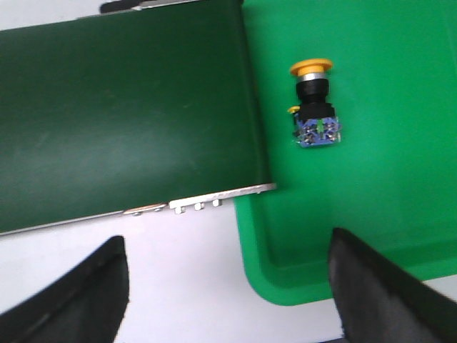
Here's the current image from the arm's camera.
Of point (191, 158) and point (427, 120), point (191, 158) is higher.
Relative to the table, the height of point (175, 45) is 6.6 cm.
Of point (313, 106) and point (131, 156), point (131, 156) is higher.
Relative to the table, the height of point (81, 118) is 6.7 cm.
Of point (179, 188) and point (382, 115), point (382, 115) is lower.
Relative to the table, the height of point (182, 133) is 6.7 cm.
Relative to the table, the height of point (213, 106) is 6.7 cm.
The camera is 33.0 cm above the table.
